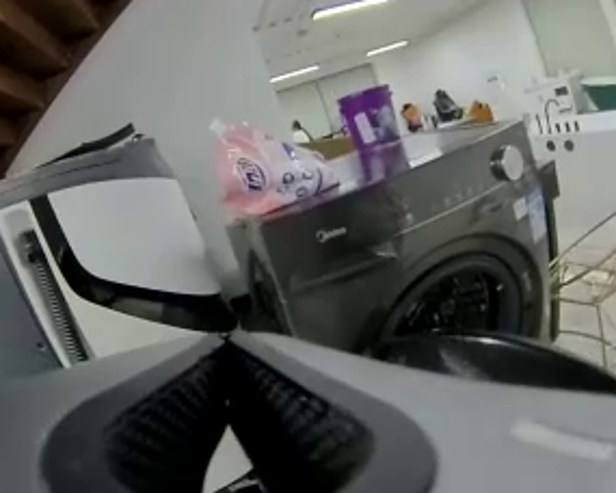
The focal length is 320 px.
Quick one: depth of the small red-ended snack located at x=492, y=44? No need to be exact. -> small red-ended snack not visible
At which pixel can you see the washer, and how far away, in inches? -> x=424, y=254, 23 in
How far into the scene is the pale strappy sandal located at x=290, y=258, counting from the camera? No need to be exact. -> not in this picture
